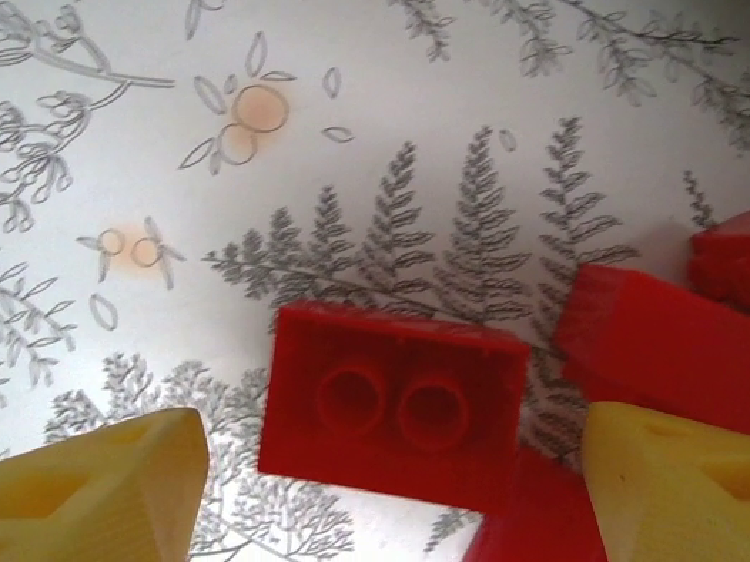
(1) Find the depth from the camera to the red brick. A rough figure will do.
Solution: 11 cm
